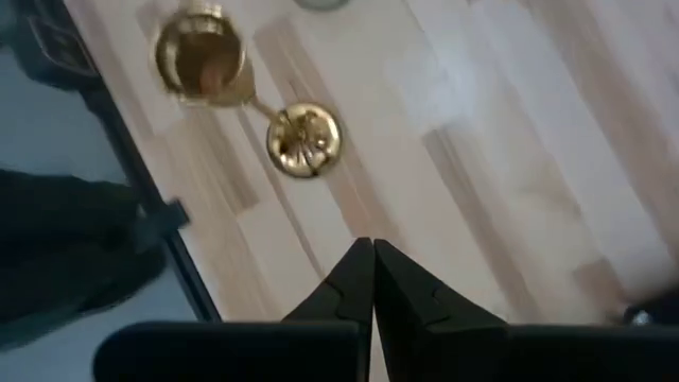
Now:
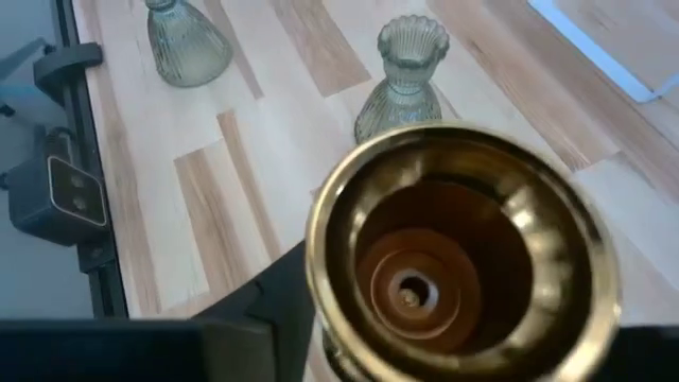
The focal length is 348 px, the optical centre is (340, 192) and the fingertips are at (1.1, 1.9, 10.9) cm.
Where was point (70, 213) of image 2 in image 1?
[64, 66]
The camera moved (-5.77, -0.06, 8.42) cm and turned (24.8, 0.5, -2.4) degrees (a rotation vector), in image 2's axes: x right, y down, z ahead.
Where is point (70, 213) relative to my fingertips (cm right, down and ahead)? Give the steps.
Same point in image 1: (64, 66)
Lens distortion: small
With the camera's turn undone = (64, 66) rotated by (-24.8, -0.5, 2.4) degrees = (79, 211)
Disparity in x = 79 − 70 = 9 px, too small to triangulate
Depth ≈ 21.3 cm
Right of the camera ≈ -16.8 cm
Down from the camera ≈ 1.3 cm
Offset = (right, down, depth) − fingertips = (-16.8, 1.3, 21.3) − (1.1, 1.9, 10.9) = (-17.9, -0.6, 10.4) cm
Would the fingertips close on that exact spot? no
